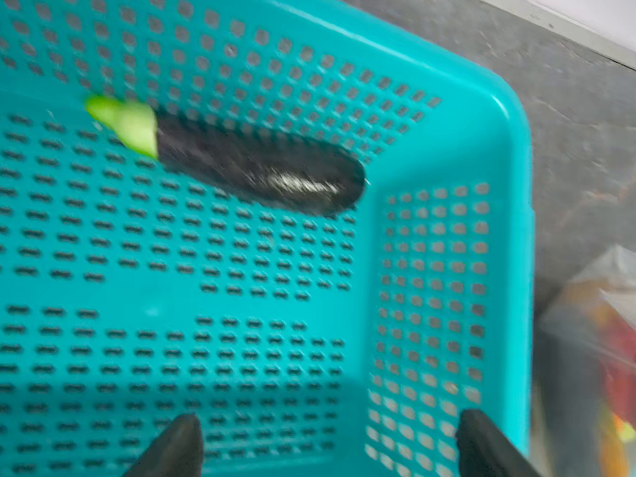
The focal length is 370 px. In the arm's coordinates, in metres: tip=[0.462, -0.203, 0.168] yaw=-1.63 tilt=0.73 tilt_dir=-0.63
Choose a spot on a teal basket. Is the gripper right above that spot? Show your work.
Teal basket: at (36, 297)
Where the gripper would land: (214, 345)
Gap right in the image ≈ -0.091 m
Gap up in the image ≈ 0.030 m
Image right, in the arm's axes = (cos(yaw), sin(yaw)) = (cos(-1.63), sin(-1.63)) = (-0.059, -0.998)
Image up, in the arm's axes = (-sin(yaw), cos(yaw)) = (0.998, -0.059)
Move = gap right × image right + gap up × image up = -0.091 × (-0.059, -0.998) + 0.030 × (0.998, -0.059) = (0.035, 0.089) m
Target = tip + move = (0.462, -0.203) + (0.035, 0.089) = (0.497, -0.114) m
Distance to move = √(0.035² + 0.089²) = 0.096 m
Lined up (within 0.02 m)? 0.096 ≥ 0.02, so no
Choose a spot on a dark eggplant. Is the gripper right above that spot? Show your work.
Dark eggplant: at (270, 166)
Where the gripper would land: (214, 345)
Gap right in the image ≈ 0.021 m
Gap up in the image ≈ 0.096 m
Image right, in the arm's axes = (cos(yaw), sin(yaw)) = (cos(-1.63), sin(-1.63)) = (-0.059, -0.998)
Image up, in the arm's axes = (-sin(yaw), cos(yaw)) = (0.998, -0.059)
Move = gap right × image right + gap up × image up = 0.021 × (-0.059, -0.998) + 0.096 × (0.998, -0.059) = (0.095, -0.027) m
Target = tip + move = (0.462, -0.203) + (0.095, -0.027) = (0.557, -0.230) m
Distance to move = √(0.095² + (-0.027)²) = 0.099 m
Lined up (within 0.02 m)? 0.099 ≥ 0.02, so no
